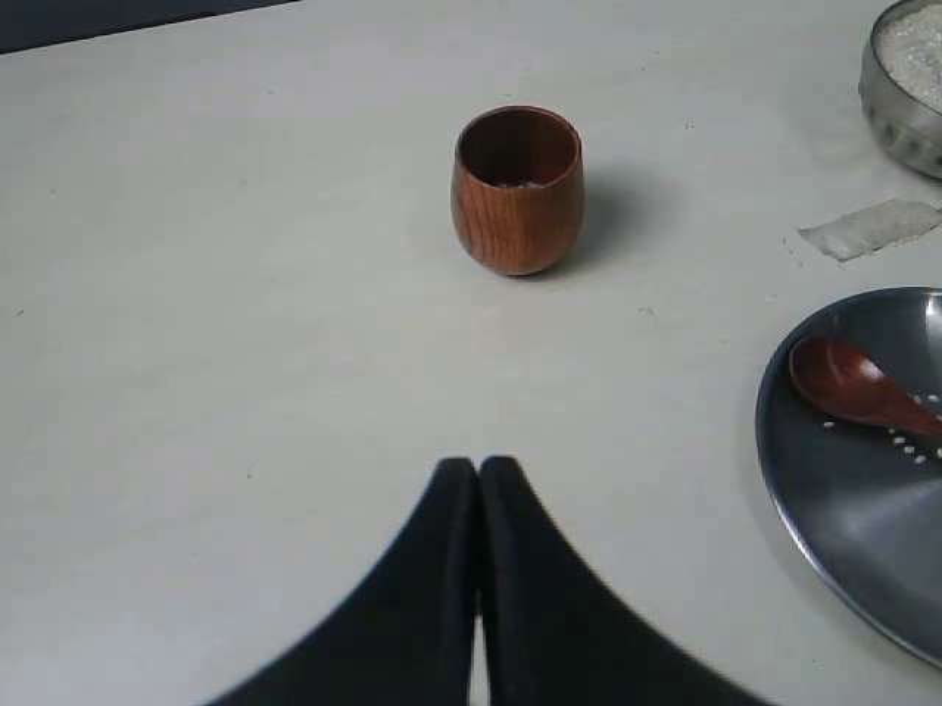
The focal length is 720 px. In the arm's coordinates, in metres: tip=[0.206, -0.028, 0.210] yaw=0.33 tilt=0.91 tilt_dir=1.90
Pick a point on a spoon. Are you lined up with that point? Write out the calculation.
Spoon: pixel (835, 375)
Going straight down, the gripper lands at: (468, 674)
Offset right in the picture ≈ 0.183 m
Offset up in the picture ≈ 0.133 m
Picture right, in the arm's axes = (cos(yaw), sin(yaw)) = (cos(0.33), sin(0.33)) = (0.946, 0.324)
Picture up, in the arm's axes = (-sin(yaw), cos(yaw)) = (-0.324, 0.946)
Move = offset right × picture right + offset up × picture up = 0.183 × (0.946, 0.324) + 0.133 × (-0.324, 0.946) = (0.130, 0.185) m
Goal = tip + move = (0.206, -0.028) + (0.130, 0.185) = (0.336, 0.157) m
Distance to move = √(0.130² + 0.185²) = 0.226 m
Lined up (within 0.02 m)? 0.226 ≥ 0.02, so no
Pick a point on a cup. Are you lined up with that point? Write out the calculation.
Cup: pixel (518, 191)
Going straight down, the gripper lands at: (468, 674)
Offset right in the picture ≈ 0.024 m
Offset up in the picture ≈ 0.207 m
Picture right, in the arm's axes = (cos(yaw), sin(yaw)) = (cos(0.33), sin(0.33)) = (0.946, 0.324)
Picture up, in the arm's axes = (-sin(yaw), cos(yaw)) = (-0.324, 0.946)
Move = offset right × picture right + offset up × picture up = 0.024 × (0.946, 0.324) + 0.207 × (-0.324, 0.946) = (-0.044, 0.204) m
Goal = tip + move = (0.206, -0.028) + (-0.044, 0.204) = (0.162, 0.176) m
Distance to move = √((-0.044)² + 0.204²) = 0.209 m
Lined up (within 0.02 m)? 0.209 ≥ 0.02, so no
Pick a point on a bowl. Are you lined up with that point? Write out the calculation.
Bowl: pixel (904, 124)
Going straight down, the gripper lands at: (468, 674)
Offset right in the picture ≈ 0.260 m
Offset up in the picture ≈ 0.295 m
Picture right, in the arm's axes = (cos(yaw), sin(yaw)) = (cos(0.33), sin(0.33)) = (0.946, 0.324)
Picture up, in the arm's axes = (-sin(yaw), cos(yaw)) = (-0.324, 0.946)
Move = offset right × picture right + offset up × picture up = 0.260 × (0.946, 0.324) + 0.295 × (-0.324, 0.946) = (0.150, 0.363) m
Goal = tip + move = (0.206, -0.028) + (0.150, 0.363) = (0.356, 0.335) m
Distance to move = √(0.150² + 0.363²) = 0.393 m
Lined up (within 0.02 m)? 0.393 ≥ 0.02, so no
